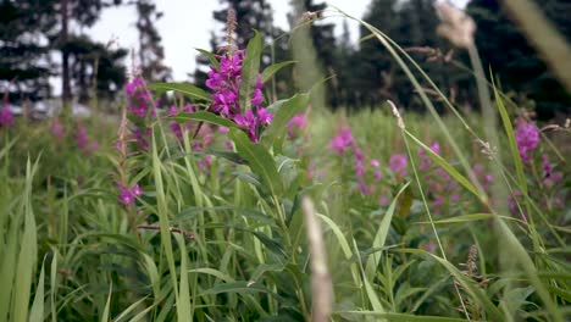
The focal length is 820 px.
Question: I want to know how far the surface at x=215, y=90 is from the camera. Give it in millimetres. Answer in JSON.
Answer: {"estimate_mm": 1241}

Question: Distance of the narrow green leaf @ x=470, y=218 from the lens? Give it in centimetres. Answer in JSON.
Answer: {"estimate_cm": 115.6}

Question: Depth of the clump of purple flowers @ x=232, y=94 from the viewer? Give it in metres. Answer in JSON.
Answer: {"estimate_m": 1.223}

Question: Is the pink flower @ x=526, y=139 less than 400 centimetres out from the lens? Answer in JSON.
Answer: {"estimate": true}

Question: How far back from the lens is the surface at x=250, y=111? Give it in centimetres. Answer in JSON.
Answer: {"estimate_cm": 122.9}

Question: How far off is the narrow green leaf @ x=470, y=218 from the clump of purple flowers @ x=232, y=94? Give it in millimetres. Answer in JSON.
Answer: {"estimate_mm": 392}

